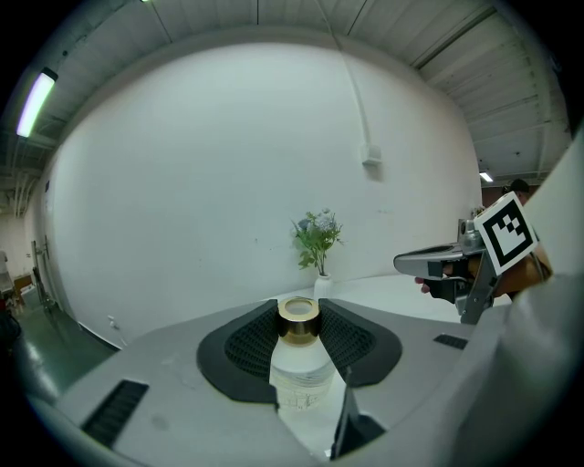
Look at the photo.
1. Which sits further from the lens, the surface at (395, 208) or the surface at (353, 351)? Return JSON.
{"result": "surface at (395, 208)"}
2. How far off is the surface at (275, 125) from the surface at (177, 150)? In centimeters, please. Return JSON.
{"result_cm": 42.7}
3. What distance separates the surface at (348, 211) from the camera? In centimeters, please. Return JSON.
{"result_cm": 54.5}
4. Check whether the distance from the camera to the surface at (286, 266) exceeds 24 cm. Return JSON.
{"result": true}
5. Estimate depth: the surface at (264, 219). In centimeters, please. Return JSON.
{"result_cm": 50.5}
6. What's the depth of the surface at (177, 150) in this frame? In centimeters, please. Return JSON.
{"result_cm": 42.7}
7. Between the surface at (348, 211) and the surface at (353, 351), how far is it? In centimeters, please. Return JSON.
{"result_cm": 54.3}
